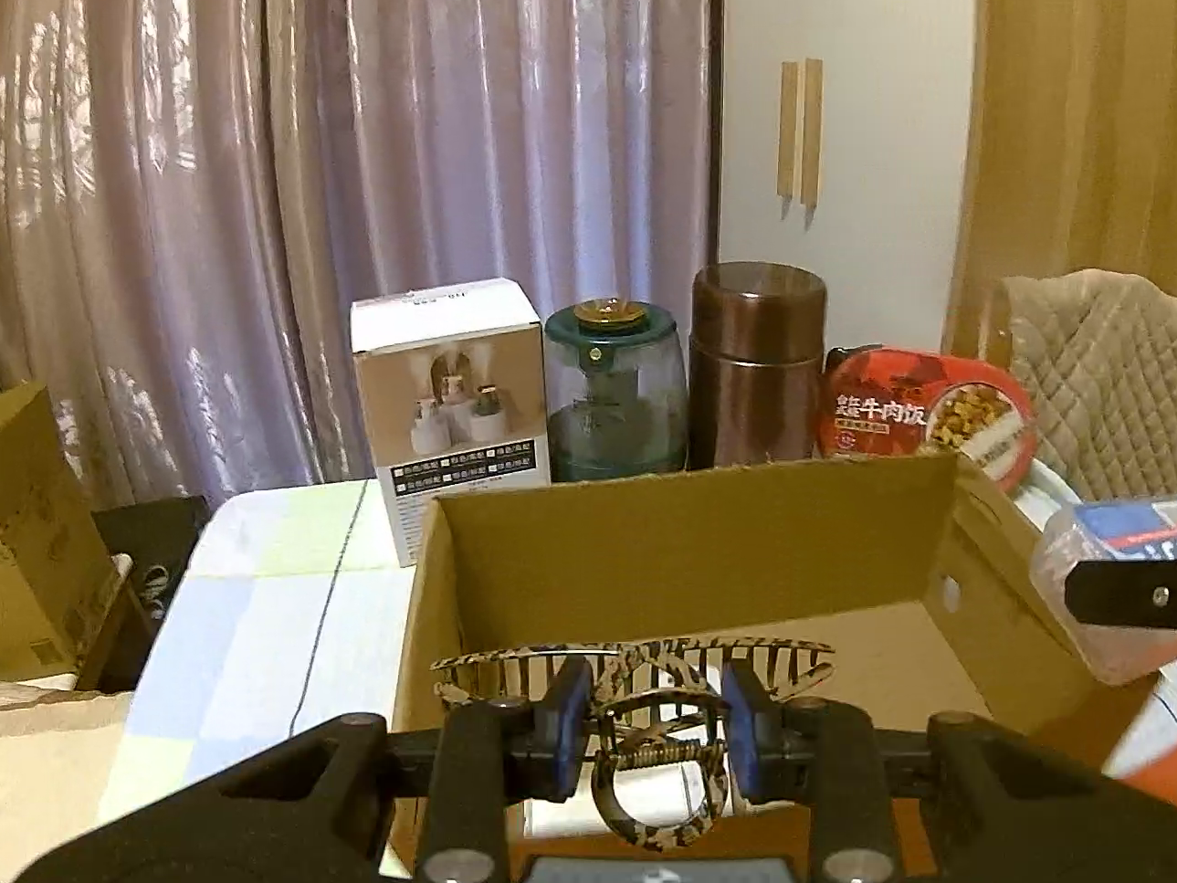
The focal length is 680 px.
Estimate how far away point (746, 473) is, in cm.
39.0
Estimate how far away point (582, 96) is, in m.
1.11
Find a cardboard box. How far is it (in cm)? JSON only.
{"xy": [451, 369], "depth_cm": 43.9}
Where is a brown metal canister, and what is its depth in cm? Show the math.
Pixel: (756, 352)
Edges: (689, 364), (821, 369)
Apparent size = √((821 − 689)² + (369 − 364)²) = 132 px
True size ≈ 10.7 cm
Distance from the camera = focal length × true size ÷ apparent size = 680 × 10.7 ÷ 132 = 55.1 cm
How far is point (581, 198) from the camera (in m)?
1.22
